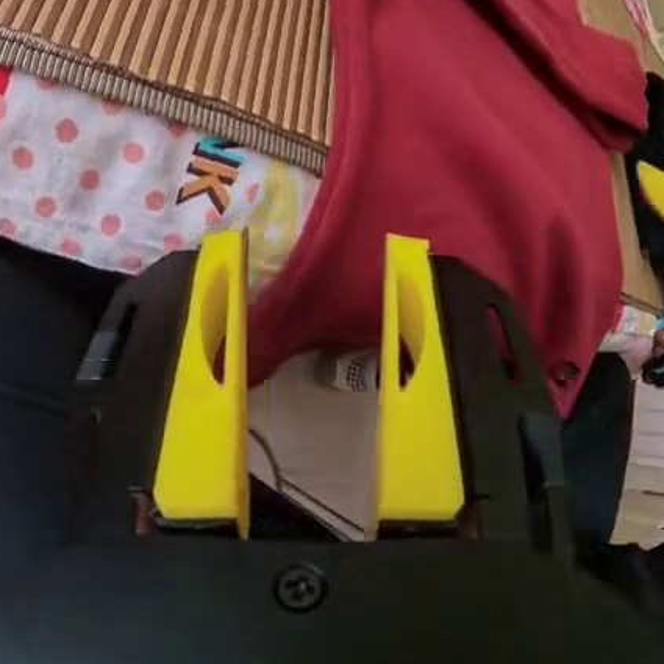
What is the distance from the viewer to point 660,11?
1457mm

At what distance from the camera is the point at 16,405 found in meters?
0.161

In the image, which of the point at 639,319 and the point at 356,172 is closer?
the point at 356,172

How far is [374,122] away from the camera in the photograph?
221 millimetres

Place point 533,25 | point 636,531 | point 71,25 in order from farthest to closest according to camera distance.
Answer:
point 636,531 → point 533,25 → point 71,25

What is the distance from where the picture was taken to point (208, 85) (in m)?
0.165

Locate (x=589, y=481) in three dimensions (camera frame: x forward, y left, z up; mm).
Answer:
(537, -346, -216)

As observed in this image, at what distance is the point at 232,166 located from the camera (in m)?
0.186

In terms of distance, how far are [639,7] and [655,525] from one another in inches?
77.49

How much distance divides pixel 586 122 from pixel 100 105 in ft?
1.522

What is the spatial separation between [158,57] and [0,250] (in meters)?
0.114

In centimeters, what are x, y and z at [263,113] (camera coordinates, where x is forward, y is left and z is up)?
(18.4, 3.2, 10.0)

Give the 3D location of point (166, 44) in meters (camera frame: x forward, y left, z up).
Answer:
(0.151, 0.071, 0.119)

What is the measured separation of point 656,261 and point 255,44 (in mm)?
800

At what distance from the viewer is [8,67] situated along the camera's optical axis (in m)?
0.117

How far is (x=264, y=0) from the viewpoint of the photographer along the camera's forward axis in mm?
179

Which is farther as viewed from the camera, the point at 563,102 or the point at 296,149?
the point at 563,102

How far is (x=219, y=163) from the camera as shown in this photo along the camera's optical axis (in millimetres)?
182

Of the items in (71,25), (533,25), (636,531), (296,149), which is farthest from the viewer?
(636,531)

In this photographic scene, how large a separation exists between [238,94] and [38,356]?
150mm

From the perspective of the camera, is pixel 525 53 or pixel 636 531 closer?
pixel 525 53

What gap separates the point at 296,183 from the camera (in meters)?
0.206

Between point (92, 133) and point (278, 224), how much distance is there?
96 millimetres
